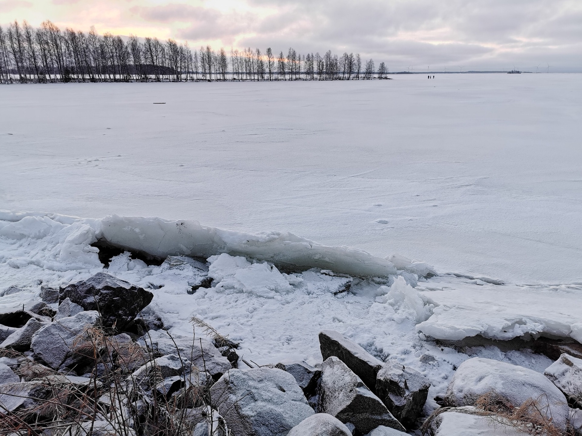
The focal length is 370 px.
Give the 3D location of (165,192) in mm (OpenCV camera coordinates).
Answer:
(-1796, -363, 5258)

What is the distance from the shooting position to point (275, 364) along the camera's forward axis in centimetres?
231

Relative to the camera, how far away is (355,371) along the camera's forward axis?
2275mm

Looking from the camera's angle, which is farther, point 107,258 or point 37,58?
point 37,58

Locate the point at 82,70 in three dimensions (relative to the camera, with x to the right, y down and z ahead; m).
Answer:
(-29.71, -21.04, 52.12)

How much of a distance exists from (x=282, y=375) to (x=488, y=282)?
7.00ft

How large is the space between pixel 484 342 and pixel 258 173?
4.34 m

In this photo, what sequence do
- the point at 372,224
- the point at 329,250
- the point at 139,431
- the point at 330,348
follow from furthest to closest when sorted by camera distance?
the point at 372,224, the point at 329,250, the point at 330,348, the point at 139,431

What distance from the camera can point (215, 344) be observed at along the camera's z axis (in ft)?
8.31

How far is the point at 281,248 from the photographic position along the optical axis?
3.55 meters

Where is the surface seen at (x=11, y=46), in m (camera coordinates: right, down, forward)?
(-39.05, -23.96, 51.19)

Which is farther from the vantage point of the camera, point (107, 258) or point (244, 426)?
point (107, 258)

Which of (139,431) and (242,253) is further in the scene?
(242,253)

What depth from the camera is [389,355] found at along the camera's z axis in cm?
254

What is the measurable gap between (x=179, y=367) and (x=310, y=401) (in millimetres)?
781

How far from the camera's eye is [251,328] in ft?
9.15

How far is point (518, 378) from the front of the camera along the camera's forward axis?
1997 mm

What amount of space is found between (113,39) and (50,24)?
27.9ft

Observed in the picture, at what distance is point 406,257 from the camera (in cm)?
349

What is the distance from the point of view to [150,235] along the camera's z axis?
12.6ft

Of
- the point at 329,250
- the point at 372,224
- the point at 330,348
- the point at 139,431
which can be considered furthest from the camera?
the point at 372,224

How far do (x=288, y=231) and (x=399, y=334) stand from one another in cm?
166

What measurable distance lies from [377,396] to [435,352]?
2.21ft
